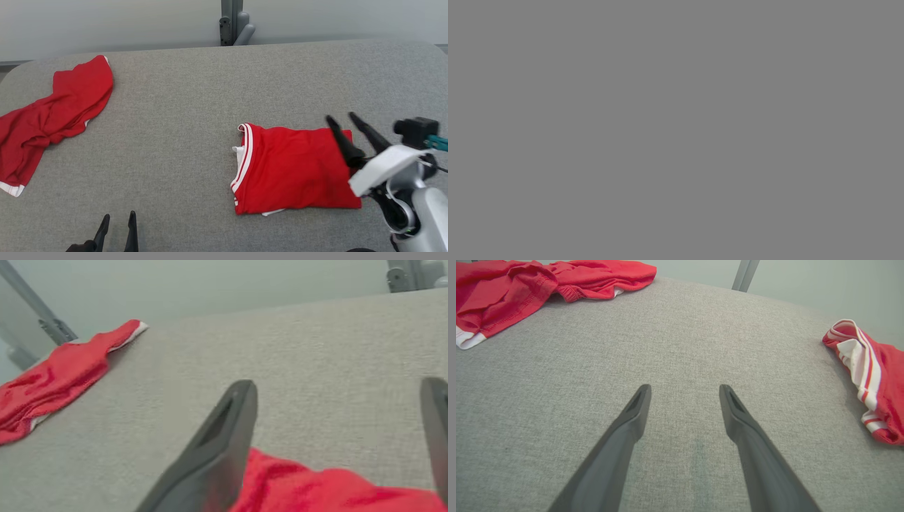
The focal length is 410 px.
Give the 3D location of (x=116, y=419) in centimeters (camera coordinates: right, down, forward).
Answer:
(-10.7, 3.3, 46.3)

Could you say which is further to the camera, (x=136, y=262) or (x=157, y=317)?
(x=157, y=317)

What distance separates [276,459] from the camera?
0.270 m

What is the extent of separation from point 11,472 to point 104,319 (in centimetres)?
75.1

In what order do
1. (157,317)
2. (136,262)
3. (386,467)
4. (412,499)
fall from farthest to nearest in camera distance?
(157,317) > (136,262) > (386,467) > (412,499)

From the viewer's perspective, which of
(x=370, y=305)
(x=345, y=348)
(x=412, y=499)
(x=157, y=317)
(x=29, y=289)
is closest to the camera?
(x=412, y=499)

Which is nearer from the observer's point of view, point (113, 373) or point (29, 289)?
point (113, 373)

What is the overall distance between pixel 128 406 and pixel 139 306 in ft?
2.149

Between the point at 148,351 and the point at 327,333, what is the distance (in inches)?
9.70

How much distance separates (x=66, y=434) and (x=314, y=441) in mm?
296

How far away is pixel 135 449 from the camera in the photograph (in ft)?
1.335

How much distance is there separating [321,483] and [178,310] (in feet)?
2.708

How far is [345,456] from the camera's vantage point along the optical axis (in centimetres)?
28.2

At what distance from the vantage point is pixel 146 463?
385 mm

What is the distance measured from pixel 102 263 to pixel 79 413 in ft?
2.011

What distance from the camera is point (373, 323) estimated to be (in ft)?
1.252

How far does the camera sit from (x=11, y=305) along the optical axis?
1224mm

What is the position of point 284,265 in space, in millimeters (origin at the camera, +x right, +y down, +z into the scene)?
(114, -233, 779)

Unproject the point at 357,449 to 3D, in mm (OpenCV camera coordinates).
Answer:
(92, 45, 280)

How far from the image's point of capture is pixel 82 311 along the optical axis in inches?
47.26

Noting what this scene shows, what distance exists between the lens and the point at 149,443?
40.4 centimetres

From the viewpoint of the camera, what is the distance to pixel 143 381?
494 mm

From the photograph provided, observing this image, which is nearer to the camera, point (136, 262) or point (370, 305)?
point (370, 305)
